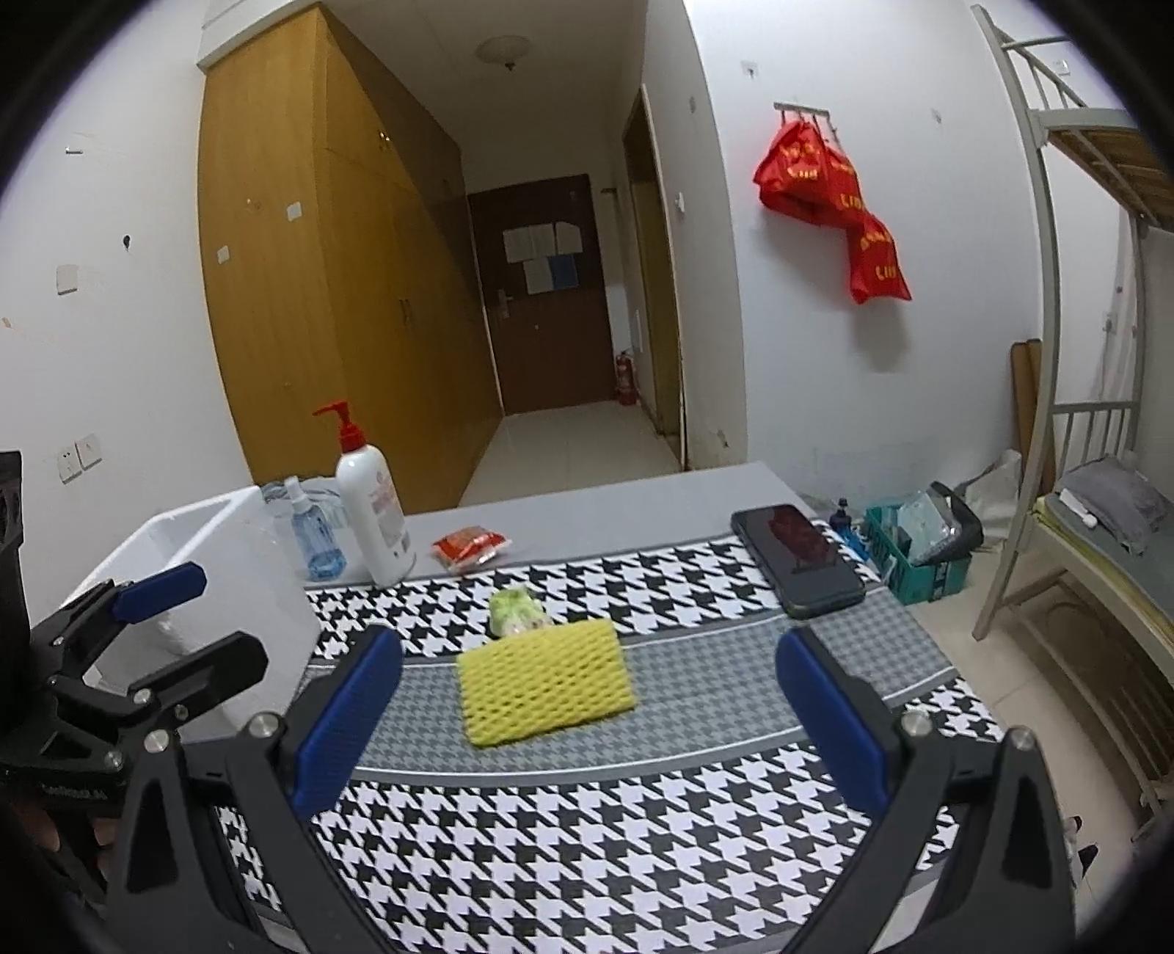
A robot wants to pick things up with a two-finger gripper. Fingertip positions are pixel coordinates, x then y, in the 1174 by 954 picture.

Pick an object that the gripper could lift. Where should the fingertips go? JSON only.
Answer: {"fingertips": [[441, 569], [519, 552]]}

